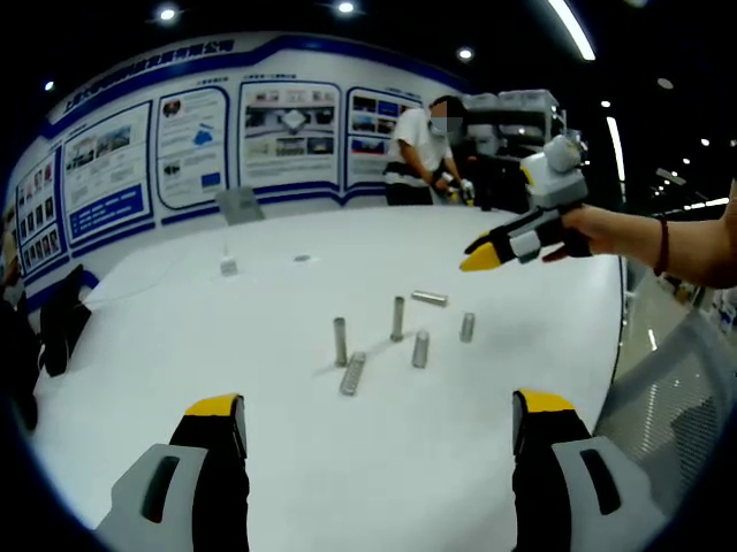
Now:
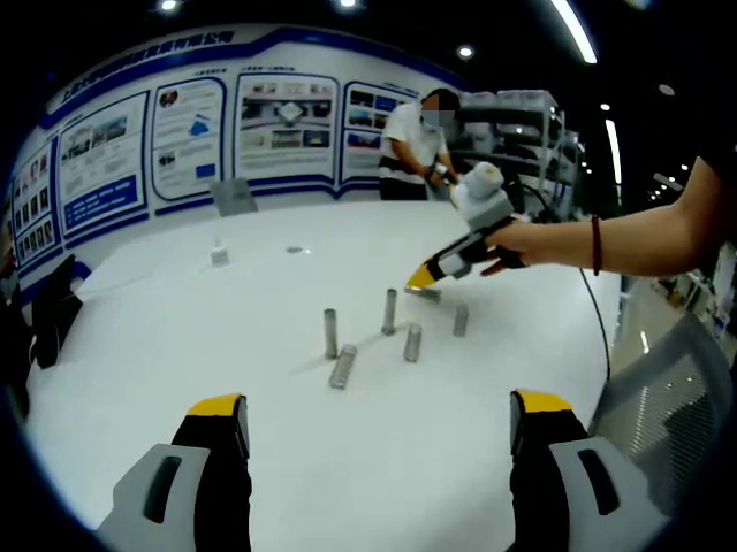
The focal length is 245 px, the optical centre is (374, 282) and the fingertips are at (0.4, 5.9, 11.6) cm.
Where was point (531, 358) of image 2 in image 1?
[537, 359]
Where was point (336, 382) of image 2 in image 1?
[346, 389]
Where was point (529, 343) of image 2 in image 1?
[535, 345]
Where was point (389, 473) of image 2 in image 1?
[397, 475]
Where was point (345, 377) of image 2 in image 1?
[355, 383]
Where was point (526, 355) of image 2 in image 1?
[533, 357]
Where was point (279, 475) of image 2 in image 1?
[287, 479]
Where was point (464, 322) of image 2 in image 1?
[471, 327]
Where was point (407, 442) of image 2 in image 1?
[414, 445]
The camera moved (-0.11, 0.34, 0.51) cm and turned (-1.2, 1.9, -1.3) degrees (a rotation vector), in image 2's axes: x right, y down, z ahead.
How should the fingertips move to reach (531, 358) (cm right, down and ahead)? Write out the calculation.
In image 1: (537, 359)
Lens distortion: too large to triangulate
Depth: about 25.1 cm
Right of the camera: about 19.8 cm
Down from the camera: about 9.6 cm
From the fingertips = (right, down, depth) - fingertips = (19.8, 9.6, 25.1) - (0.4, 5.9, 11.6) = (19.4, 3.7, 13.5) cm
Is that point where the fingertips would close? no
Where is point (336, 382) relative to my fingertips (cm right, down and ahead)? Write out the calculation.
In image 1: (346, 389)
Lens distortion: small
With the camera's turn undone = (346, 389) rotated by (1.2, -1.9, 1.3) degrees = (336, 383)
Shift in y = 383 - 382 = 1 px, too small to triangulate
Depth: about 21.3 cm
Right of the camera: about -3.5 cm
Down from the camera: about 9.4 cm
From the fingertips = (right, down, depth) - fingertips = (-3.5, 9.4, 21.3) - (0.4, 5.9, 11.6) = (-3.9, 3.5, 9.7) cm
Is that point where the fingertips would close? no
